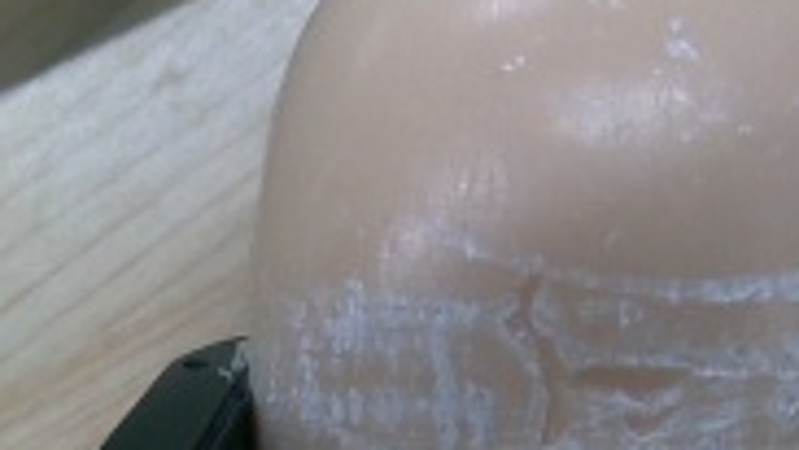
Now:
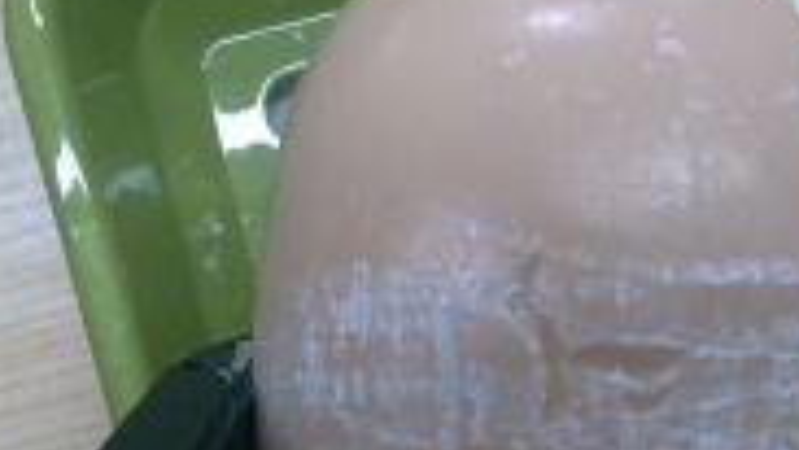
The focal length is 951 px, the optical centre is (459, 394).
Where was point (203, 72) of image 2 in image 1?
out of view
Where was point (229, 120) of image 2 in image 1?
out of view
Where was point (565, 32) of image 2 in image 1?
moved
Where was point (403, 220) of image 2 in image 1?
moved
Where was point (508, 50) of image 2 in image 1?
moved
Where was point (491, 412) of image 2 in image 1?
moved
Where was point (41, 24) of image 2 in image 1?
out of view
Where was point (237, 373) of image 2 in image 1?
on the gripper
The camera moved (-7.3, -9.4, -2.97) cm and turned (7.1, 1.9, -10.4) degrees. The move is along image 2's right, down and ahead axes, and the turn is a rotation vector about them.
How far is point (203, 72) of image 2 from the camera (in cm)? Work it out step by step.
Match in image 1: out of view, so can't triangulate
Depth by eye ≈ 13.3 cm
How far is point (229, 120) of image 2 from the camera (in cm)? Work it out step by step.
Match in image 1: out of view, so can't triangulate
Depth by eye ≈ 13.7 cm
